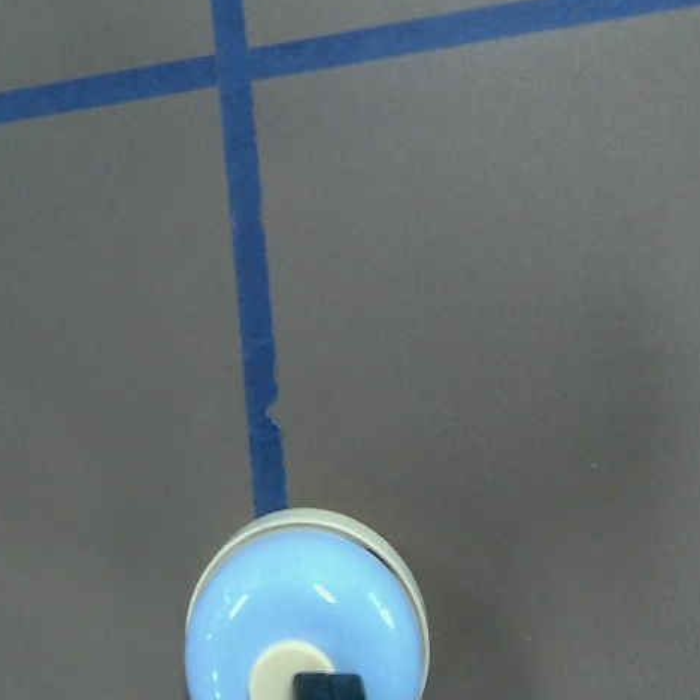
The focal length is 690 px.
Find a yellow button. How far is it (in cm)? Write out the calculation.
Location: (281, 667)
Endpoints: (251, 670), (333, 670)
Apparent size = 333 − 251 = 82 px
True size ≈ 1.8 cm
Distance = focal length × true size / apparent size = 690 × 1.8 / 82 = 15.1 cm
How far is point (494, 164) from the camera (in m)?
0.20
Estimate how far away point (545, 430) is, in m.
0.19
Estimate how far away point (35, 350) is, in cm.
21.6
